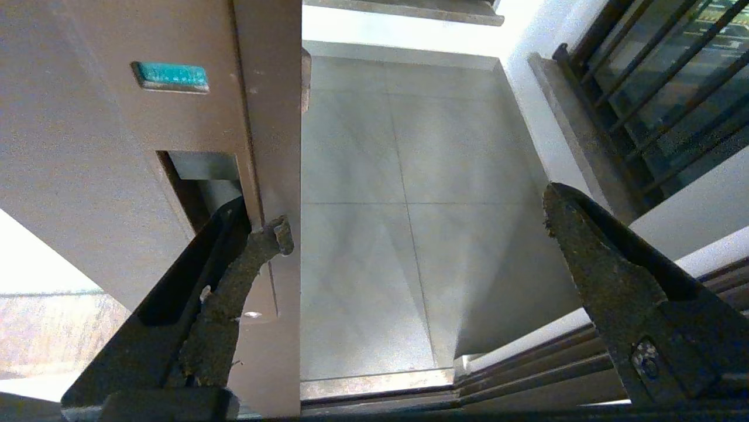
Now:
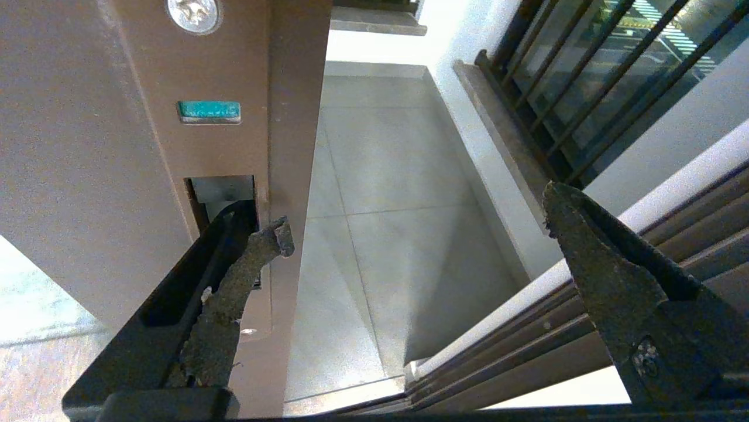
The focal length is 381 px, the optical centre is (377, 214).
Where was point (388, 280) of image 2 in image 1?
[444, 272]
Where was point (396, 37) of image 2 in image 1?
[471, 26]
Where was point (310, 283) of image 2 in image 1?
[368, 267]
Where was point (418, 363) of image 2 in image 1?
[470, 358]
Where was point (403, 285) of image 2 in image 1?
[459, 278]
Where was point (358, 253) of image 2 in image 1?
[417, 242]
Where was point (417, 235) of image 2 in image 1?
[477, 230]
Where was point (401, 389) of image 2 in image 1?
[450, 381]
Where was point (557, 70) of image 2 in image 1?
[648, 69]
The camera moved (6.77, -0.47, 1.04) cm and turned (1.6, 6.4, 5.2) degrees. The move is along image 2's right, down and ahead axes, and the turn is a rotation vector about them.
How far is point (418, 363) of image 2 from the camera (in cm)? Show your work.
Match in image 1: (470, 358)
Lens distortion: small
With the camera's turn undone = (470, 358) rotated by (-1.6, -6.4, -5.2) degrees = (440, 360)
Parallax in x = 440 - 418 = 22 px
Pixels from centre = 440 - 377 = 63 px
Depth = (focal length * move right - pixels from centre * move ahead) / parallax = (381 * 6.77 - 63 * 1.04) / 22 = (2579.37 - 65.52) / 22 = 2513.85 / 22 = 114.3 cm
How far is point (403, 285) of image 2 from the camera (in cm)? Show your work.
Match in image 1: (459, 278)
Lens distortion: small
With the camera's turn undone = (459, 278) rotated by (-1.6, -6.4, -5.2) degrees = (422, 282)
Parallax in x = 422 - 403 = 19 px
Pixels from centre = 422 - 377 = 45 px
Depth = (focal length * move right - pixels from centre * move ahead) / parallax = (381 * 6.77 - 45 * 1.04) / 19 = (2579.37 - 46.8) / 19 = 2532.57 / 19 = 133.3 cm
